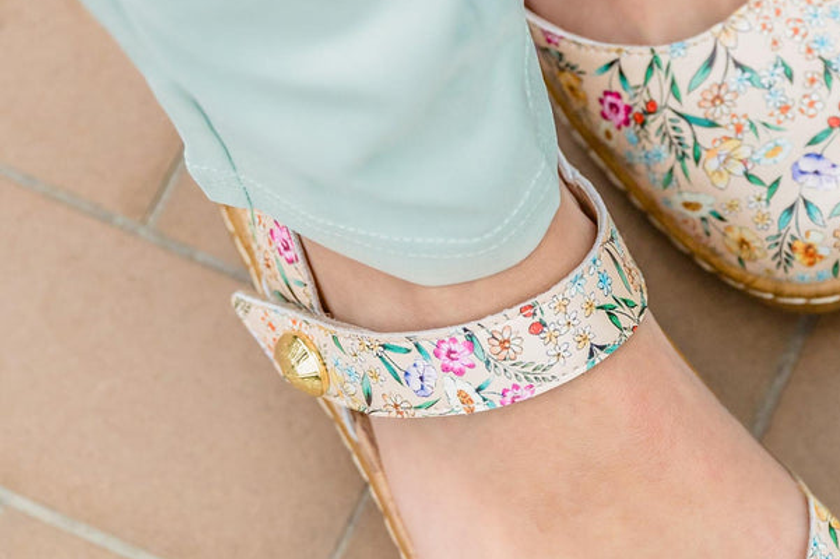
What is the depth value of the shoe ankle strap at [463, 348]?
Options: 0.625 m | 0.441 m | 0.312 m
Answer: 0.441 m
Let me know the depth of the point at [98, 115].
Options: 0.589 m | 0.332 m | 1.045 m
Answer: 0.589 m
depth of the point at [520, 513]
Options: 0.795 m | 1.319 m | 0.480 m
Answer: 0.480 m
